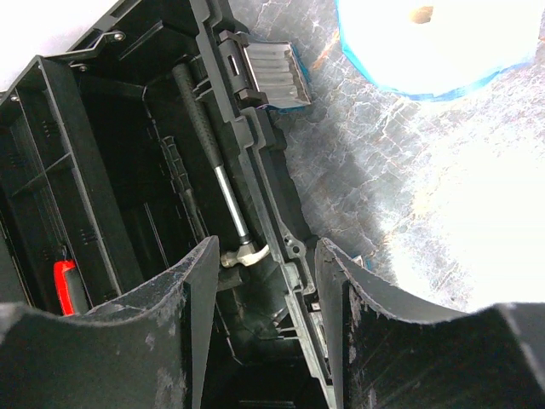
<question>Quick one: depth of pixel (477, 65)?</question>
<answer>Maybe 182 mm.</answer>
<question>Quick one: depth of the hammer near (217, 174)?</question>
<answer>Maybe 384 mm.</answer>
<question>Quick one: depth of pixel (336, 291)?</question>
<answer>Maybe 100 mm.</answer>
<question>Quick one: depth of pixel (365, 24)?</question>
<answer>Maybe 209 mm.</answer>
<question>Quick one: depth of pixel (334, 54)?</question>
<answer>Maybe 323 mm.</answer>
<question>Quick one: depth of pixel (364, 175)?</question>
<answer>Maybe 329 mm.</answer>
